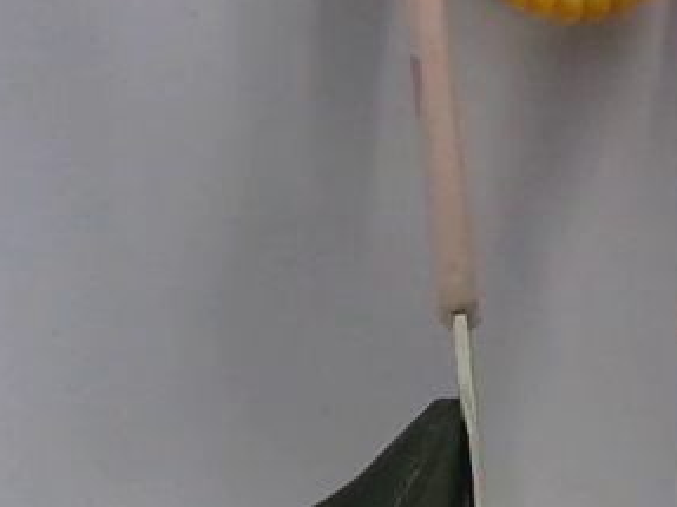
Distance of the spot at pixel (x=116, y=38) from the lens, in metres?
Roughly 0.199 m.
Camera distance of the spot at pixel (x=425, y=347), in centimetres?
Roughly 19.5 cm.
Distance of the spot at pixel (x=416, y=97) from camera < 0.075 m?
No.
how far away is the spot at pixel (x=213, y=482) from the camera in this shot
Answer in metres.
Roughly 0.204 m.
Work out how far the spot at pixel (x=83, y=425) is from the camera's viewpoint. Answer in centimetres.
Roughly 20.7 cm.
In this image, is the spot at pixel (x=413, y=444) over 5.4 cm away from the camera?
Yes.
